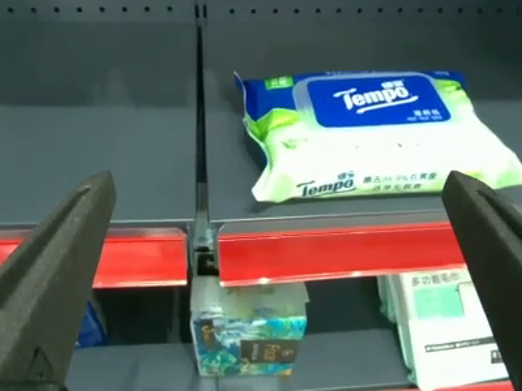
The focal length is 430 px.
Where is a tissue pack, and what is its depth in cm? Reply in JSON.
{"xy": [359, 133], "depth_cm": 28.8}
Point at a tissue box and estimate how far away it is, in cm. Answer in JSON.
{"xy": [247, 318], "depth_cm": 47.6}
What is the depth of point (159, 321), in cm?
68.3
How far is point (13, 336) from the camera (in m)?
0.070
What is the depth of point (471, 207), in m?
0.107
